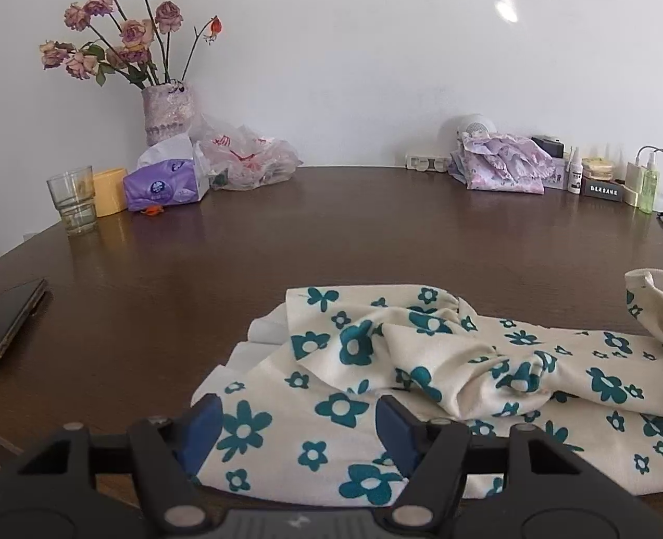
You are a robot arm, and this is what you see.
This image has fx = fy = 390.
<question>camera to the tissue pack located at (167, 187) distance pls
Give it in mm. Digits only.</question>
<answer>625</answer>
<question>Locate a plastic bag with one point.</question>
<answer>(253, 156)</answer>
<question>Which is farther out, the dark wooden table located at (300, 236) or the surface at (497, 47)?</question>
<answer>surface at (497, 47)</answer>
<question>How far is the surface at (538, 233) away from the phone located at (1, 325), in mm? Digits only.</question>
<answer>650</answer>
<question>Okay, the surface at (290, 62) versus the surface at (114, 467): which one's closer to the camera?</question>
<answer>surface at (114, 467)</answer>
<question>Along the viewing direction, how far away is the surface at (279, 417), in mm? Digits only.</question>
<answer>208</answer>
